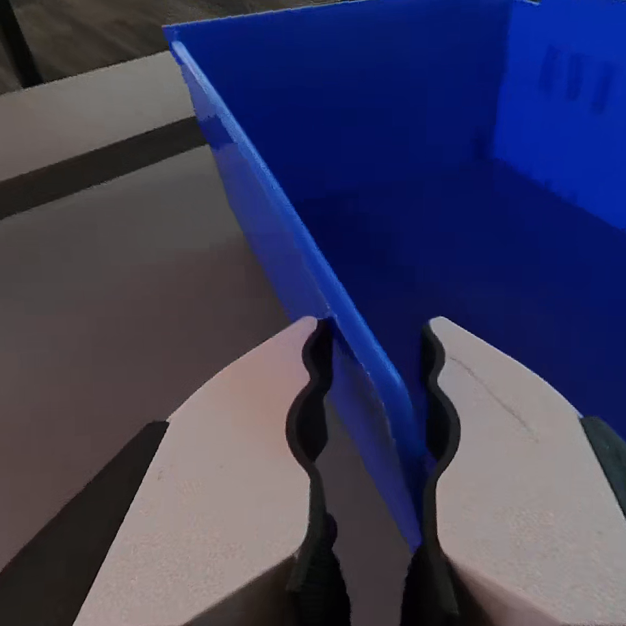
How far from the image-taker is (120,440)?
0.812ft

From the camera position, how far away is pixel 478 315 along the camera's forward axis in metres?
0.258

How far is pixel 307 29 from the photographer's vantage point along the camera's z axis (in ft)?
1.031

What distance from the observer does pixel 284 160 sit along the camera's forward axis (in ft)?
1.133

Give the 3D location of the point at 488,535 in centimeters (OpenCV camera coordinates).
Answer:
(2.4, 3.0, 6.8)

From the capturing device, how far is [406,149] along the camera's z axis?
14.31 inches

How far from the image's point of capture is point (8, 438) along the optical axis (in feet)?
0.834

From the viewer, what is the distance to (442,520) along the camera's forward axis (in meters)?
0.071

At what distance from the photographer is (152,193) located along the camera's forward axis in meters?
0.399

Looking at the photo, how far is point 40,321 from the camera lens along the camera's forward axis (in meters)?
0.310
